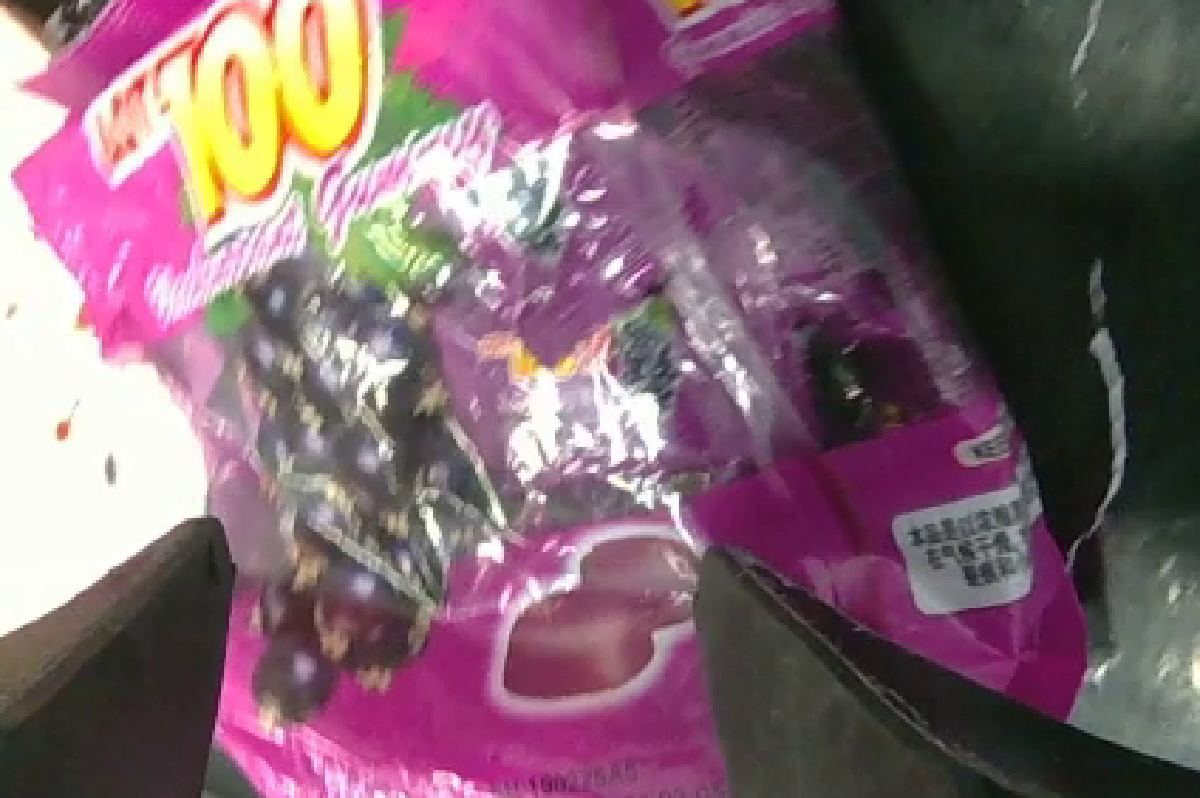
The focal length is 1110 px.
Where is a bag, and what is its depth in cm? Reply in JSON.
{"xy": [482, 292], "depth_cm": 14.9}
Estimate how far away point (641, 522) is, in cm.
14.7
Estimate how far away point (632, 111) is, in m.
0.135
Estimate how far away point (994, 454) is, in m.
0.141
